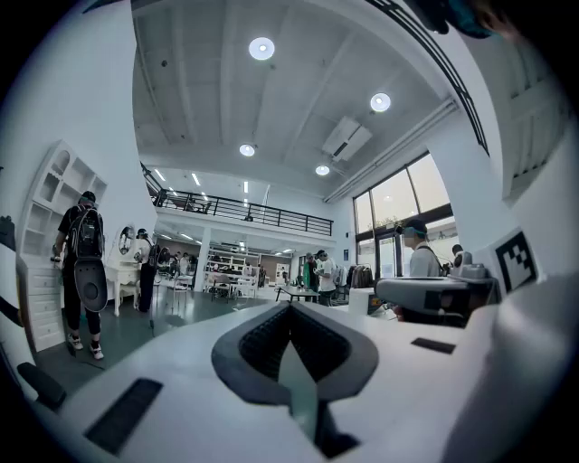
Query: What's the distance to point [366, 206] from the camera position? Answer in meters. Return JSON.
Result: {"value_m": 4.922}
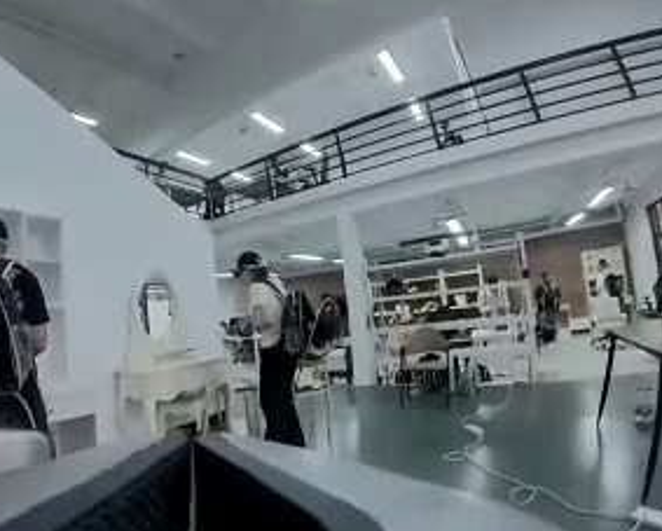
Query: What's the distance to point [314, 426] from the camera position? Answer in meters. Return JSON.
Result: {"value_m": 3.443}
